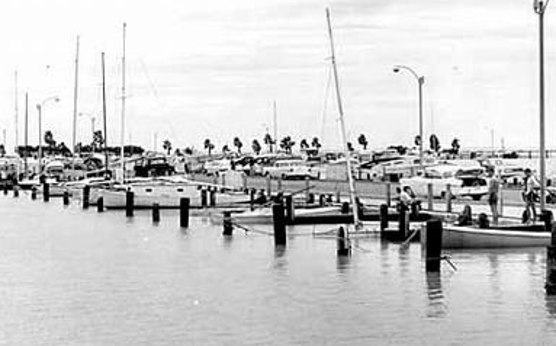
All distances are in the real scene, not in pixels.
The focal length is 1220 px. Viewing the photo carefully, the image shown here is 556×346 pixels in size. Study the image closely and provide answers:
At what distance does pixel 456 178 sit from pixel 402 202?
27.7 meters

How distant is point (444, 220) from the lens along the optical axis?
48787 millimetres

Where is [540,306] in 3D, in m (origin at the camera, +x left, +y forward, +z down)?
(-5.92, 27.80, 3.00)

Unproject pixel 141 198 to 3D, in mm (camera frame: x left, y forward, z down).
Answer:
(8458, 75443, 1575)

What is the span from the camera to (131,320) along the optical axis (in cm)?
2642

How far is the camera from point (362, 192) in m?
76.5

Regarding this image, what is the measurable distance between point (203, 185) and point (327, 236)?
28049 millimetres

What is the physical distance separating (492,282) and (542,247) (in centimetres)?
962

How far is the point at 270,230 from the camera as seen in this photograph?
178 feet

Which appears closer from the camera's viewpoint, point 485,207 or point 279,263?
point 279,263

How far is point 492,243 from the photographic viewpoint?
41048 mm

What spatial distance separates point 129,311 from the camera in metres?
28.0

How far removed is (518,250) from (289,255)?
760cm

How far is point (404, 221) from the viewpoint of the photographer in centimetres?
4598

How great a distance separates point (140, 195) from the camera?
248 feet

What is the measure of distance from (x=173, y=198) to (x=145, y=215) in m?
5.57

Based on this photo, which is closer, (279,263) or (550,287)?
(550,287)

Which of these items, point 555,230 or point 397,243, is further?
point 397,243

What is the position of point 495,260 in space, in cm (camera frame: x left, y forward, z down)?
(-667, 3777, 270)

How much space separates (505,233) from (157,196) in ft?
125

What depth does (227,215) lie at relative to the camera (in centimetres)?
5157

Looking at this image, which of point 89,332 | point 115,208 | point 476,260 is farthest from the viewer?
point 115,208

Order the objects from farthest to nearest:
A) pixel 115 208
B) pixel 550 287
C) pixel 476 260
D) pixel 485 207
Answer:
1. pixel 115 208
2. pixel 485 207
3. pixel 476 260
4. pixel 550 287
